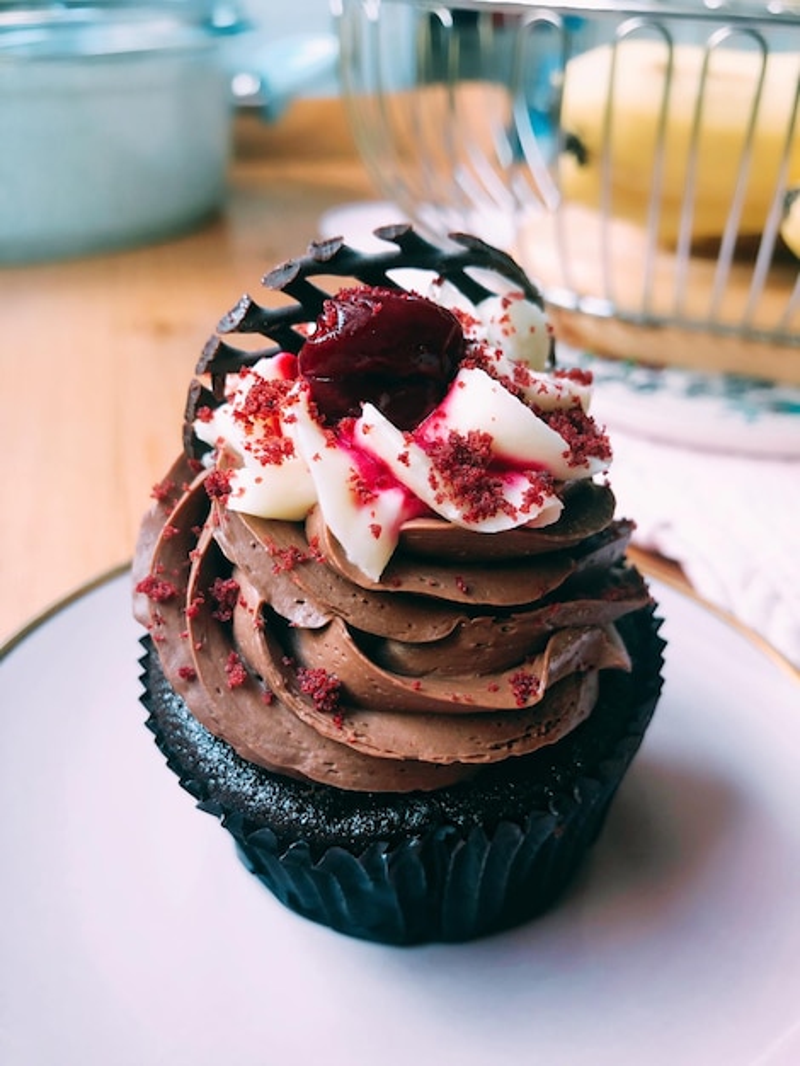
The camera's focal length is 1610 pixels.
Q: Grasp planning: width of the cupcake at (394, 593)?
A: The span of the cupcake at (394, 593) from edge to edge is 64 mm.
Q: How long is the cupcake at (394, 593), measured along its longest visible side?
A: The estimate for the length of the cupcake at (394, 593) is 91 mm.
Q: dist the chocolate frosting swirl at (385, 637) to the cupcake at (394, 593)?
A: The cupcake at (394, 593) lies at a distance from the chocolate frosting swirl at (385, 637) of about 6 mm.
